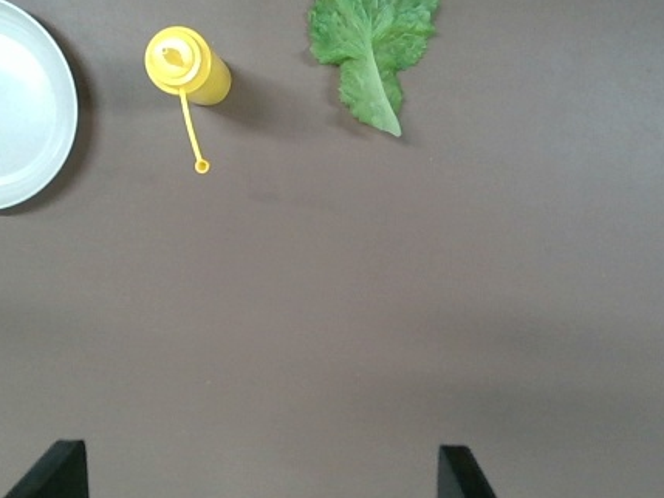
### For this image, determine the depth of the spot at (217, 362). Use cm. Say it as you would aloud.
Sixty-one centimetres.

### What's the as-the-crow-flies distance from the spot at (466, 285) to the spot at (336, 218) in cm? Say it as you would aloud.
Fifteen centimetres.

### Quick one: depth of the spot at (400, 453) in cm? Say it as you would aloud.
Sixty-four centimetres.

### Depth reading at the spot at (253, 361) in cm? Say it as you would aloud.
Sixty-one centimetres.

### Let me know the depth of the spot at (503, 472). Use cm. Say it as you would aloud.
Sixty-four centimetres.

